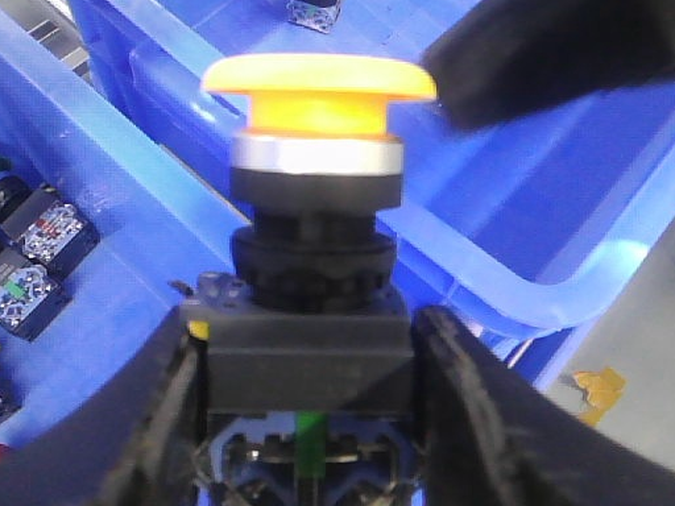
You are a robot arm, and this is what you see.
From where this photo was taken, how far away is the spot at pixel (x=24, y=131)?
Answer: 0.325 m
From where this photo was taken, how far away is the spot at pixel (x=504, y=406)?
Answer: 0.084 m
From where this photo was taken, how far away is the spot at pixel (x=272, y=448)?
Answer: 0.105 m
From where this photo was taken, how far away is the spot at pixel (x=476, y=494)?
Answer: 0.085 m
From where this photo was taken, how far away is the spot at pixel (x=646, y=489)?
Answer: 0.066 m
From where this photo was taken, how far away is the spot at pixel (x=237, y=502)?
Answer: 0.106 m
